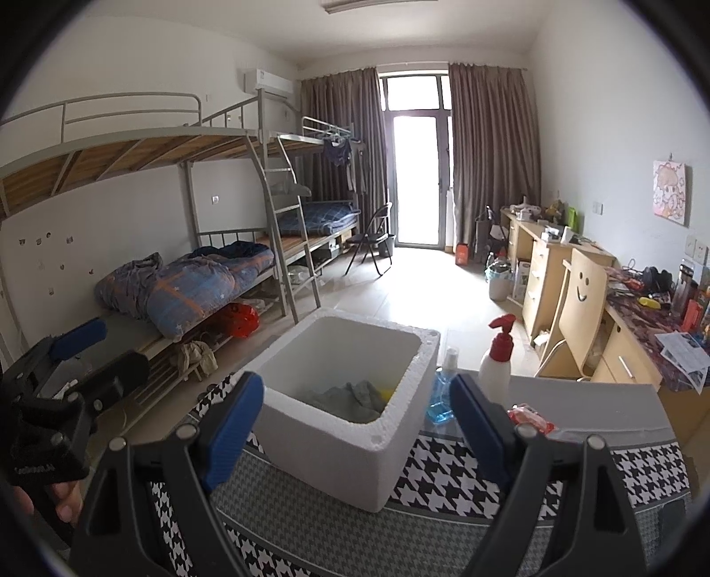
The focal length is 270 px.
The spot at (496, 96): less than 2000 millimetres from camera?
No.

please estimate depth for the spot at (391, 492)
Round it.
11 inches.

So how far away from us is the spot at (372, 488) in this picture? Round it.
8 inches.

